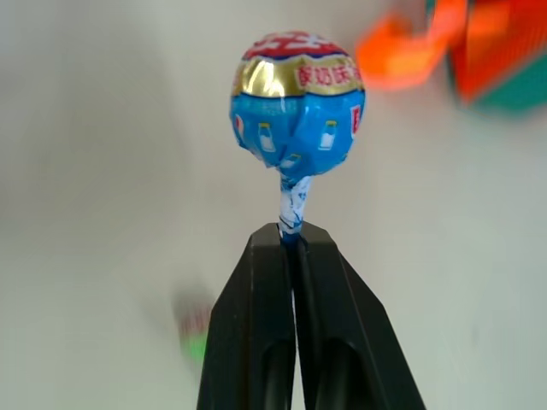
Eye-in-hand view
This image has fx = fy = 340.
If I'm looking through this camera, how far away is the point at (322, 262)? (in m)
0.072 metres
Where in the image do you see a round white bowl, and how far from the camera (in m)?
I don't see the round white bowl anywhere in the frame.
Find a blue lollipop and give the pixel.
(297, 115)
